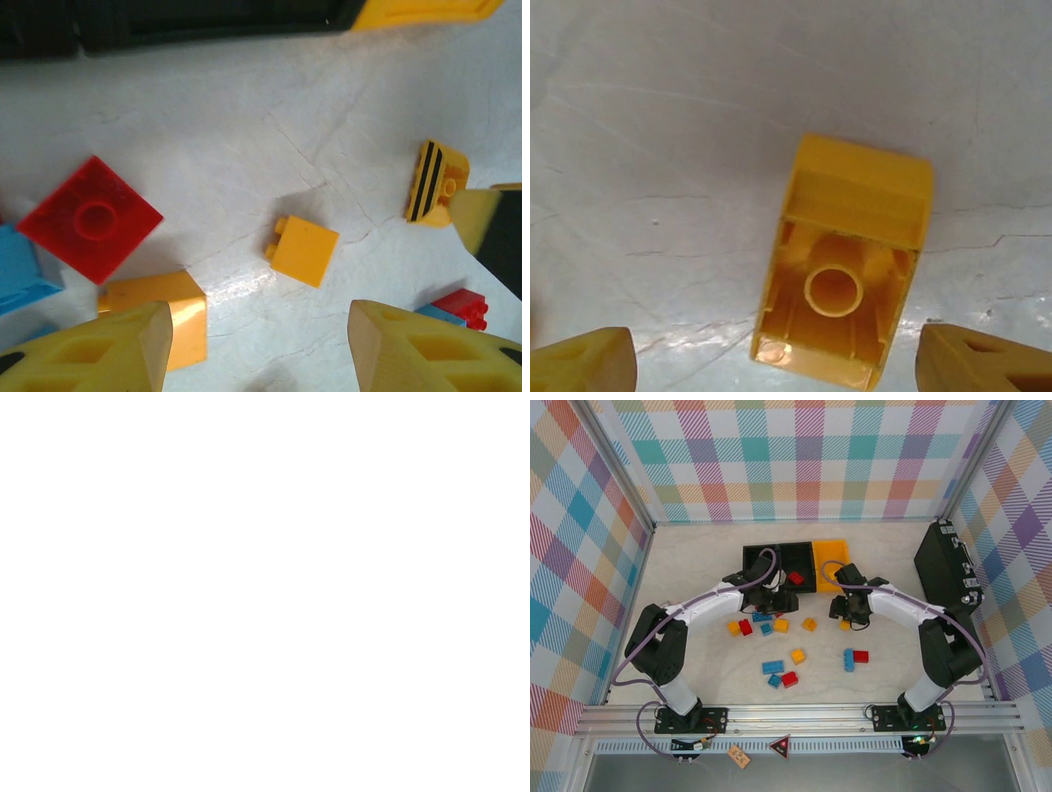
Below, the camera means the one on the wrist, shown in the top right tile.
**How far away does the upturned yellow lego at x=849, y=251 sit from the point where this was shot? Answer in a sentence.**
Measured from the camera, the upturned yellow lego at x=849, y=251 is 11.1 cm away.

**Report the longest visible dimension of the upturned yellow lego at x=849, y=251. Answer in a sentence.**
Measured along its longest side, the upturned yellow lego at x=849, y=251 is about 5.9 cm.

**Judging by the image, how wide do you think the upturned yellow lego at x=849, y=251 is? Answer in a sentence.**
The width across the upturned yellow lego at x=849, y=251 works out to 3.1 cm.

